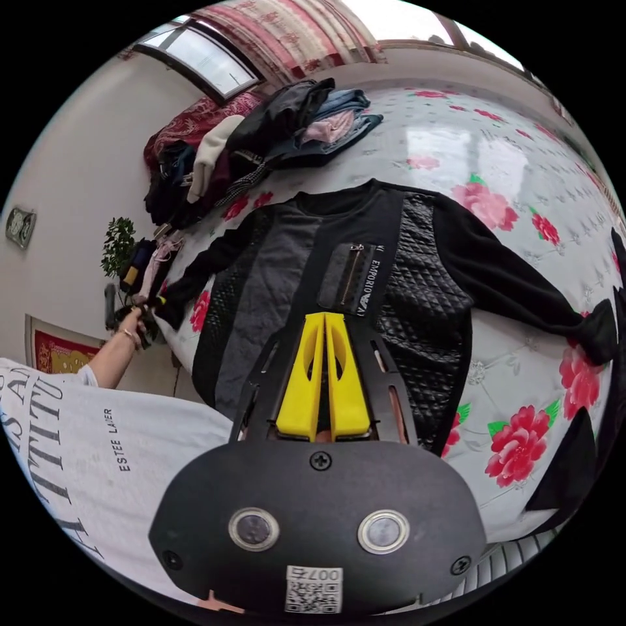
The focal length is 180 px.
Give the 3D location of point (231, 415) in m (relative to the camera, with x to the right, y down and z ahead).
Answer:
(-0.158, 0.183, 0.300)

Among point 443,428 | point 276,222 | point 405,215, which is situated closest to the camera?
point 443,428

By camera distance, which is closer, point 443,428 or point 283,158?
point 443,428

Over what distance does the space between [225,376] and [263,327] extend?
13.2 centimetres

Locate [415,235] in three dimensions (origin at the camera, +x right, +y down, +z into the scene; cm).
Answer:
(15.9, -13.2, 24.5)

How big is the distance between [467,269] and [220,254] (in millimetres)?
526

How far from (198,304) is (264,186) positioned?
0.44 metres

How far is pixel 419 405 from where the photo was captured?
190mm

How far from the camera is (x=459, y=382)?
176 millimetres

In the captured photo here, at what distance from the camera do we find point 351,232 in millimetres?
295

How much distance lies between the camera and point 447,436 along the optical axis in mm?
165

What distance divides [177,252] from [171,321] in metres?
0.44

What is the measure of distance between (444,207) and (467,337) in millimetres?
221

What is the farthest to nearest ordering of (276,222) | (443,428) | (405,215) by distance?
(276,222) > (405,215) > (443,428)

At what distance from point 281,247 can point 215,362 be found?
27.9 cm

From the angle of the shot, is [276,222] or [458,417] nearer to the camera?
[458,417]

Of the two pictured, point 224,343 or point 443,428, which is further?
point 224,343

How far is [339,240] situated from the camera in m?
0.30

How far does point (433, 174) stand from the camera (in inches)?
10.22

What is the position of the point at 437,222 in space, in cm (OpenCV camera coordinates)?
(20.2, -15.7, 23.3)

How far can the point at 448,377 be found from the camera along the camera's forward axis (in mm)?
183

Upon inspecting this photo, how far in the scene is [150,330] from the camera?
1159 mm

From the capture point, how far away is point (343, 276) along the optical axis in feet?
0.91
